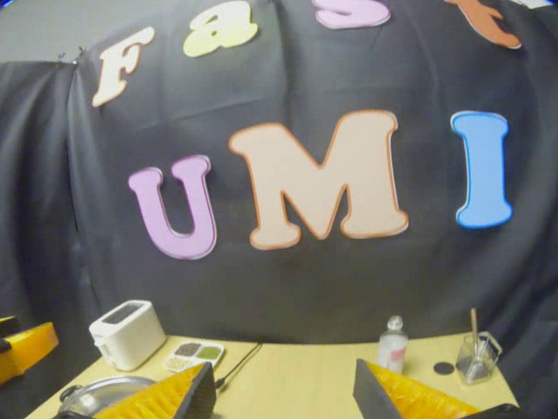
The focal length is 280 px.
Tell me the distance between the camera and the pot near [100, 392]. Use cm. Round it. Reply in plain English.
=> 40 cm.
The spot at pixel [419, 187] and the spot at pixel [74, 132]: which one is nearer to the camera? Reply in plain English.
=> Looks like the spot at pixel [419, 187].
Quick one: depth of the spot at pixel [399, 56] (cm)? Round it. Reply in plain English.
=> About 53 cm.
How far away does the spot at pixel [207, 281] sit from the point where this was shot (cm)? Round it. Reply in plain English.
=> It's 71 cm away.
Depth of the spot at pixel [276, 278] from the viewer (cm)? Round it. Reply in plain English.
=> I'd estimate 66 cm.
